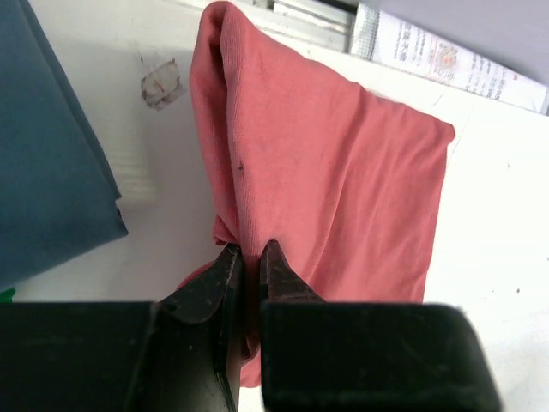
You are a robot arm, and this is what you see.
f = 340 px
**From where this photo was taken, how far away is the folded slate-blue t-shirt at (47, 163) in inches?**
5.7 inches

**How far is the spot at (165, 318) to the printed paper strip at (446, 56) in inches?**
14.9 inches

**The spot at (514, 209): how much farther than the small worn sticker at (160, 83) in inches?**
7.4 inches

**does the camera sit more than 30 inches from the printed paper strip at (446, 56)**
Nope

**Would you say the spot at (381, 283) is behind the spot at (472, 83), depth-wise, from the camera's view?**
Nope

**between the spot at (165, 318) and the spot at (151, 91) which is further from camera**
The spot at (151, 91)

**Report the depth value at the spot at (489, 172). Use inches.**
14.3 inches

